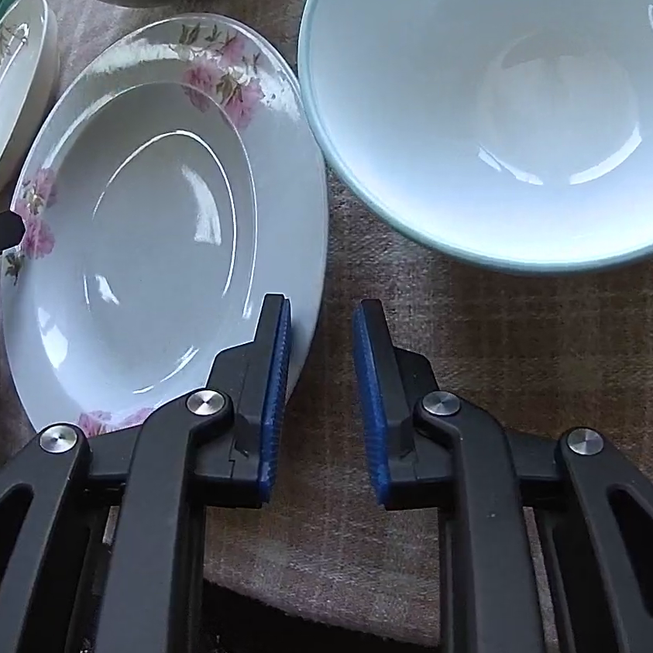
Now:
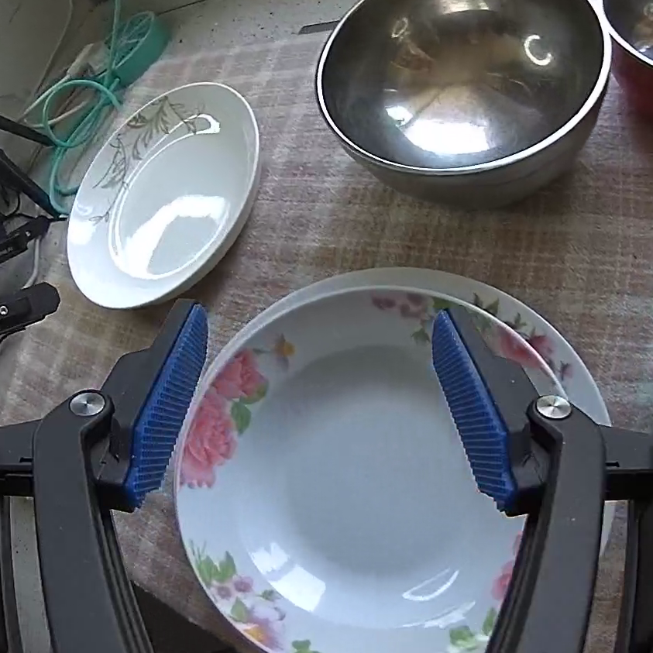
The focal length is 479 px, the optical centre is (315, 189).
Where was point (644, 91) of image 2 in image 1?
out of view
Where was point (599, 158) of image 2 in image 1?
out of view
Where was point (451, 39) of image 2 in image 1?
out of view
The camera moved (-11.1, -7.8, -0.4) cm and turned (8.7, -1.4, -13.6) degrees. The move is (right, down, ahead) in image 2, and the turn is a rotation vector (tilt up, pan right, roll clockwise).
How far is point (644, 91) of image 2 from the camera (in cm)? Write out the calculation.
Same point in image 1: out of view, so can't triangulate
Estimated depth ≈ 18.7 cm
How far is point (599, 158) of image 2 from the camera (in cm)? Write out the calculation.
Same point in image 1: out of view, so can't triangulate
Estimated depth ≈ 22.0 cm
